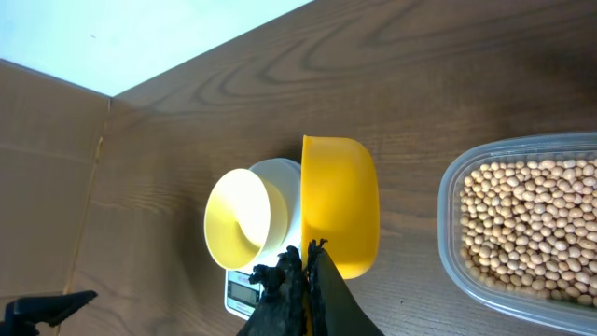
- what depth is the spot at pixel (128,113) at
1. 154.7 centimeters
2. 279.4 centimeters
3. 85.7 centimeters
- 3
- Let me check the distance from the spot at pixel (115,17) to the spot at pixel (396,285).
1. 64.2 centimeters
2. 28.7 centimeters
3. 42.9 centimeters
- 1
- depth from camera for the spot at pixel (273,148)
1. 75.5 centimeters
2. 124.2 centimeters
3. 204.3 centimeters
4. 45.9 centimeters
- 4
- Depth estimate for the spot at pixel (115,17), please.
1. 55.6 centimeters
2. 28.6 centimeters
- 1
- Looking at this photo, what's the depth of the spot at pixel (396,285)?
1. 30.9 centimeters
2. 65.8 centimeters
3. 14.5 centimeters
4. 6.8 centimeters
- 1
- Is the spot at pixel (256,41) farther from the camera than the spot at pixel (451,283), or is it the other way around?
1. the spot at pixel (256,41)
2. the spot at pixel (451,283)
- 1
